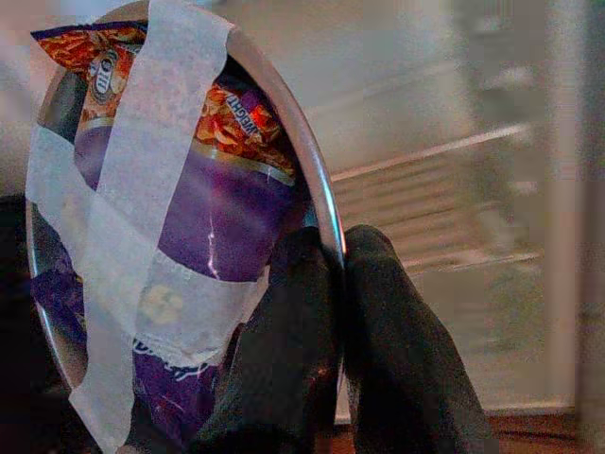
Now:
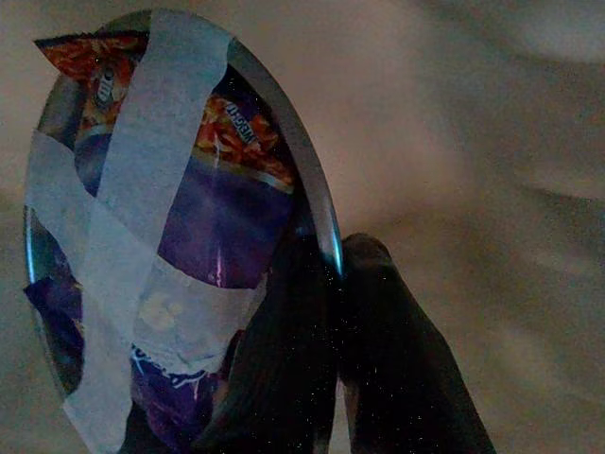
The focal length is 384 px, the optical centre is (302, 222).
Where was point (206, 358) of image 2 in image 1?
moved
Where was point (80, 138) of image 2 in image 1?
moved
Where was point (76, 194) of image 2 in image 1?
moved
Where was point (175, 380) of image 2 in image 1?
moved
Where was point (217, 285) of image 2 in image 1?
moved
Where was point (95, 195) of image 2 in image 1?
moved
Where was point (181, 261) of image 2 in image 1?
moved
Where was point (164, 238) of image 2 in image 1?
moved
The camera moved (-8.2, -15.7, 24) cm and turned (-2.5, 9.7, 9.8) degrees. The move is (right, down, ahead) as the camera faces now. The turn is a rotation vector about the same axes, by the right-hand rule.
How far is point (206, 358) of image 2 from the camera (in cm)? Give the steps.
Match in image 1: it moved, so can't triangulate
Depth by eye ≈ 11.2 cm
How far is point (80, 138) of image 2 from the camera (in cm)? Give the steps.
Match in image 1: it moved, so can't triangulate
Depth by eye ≈ 12.0 cm
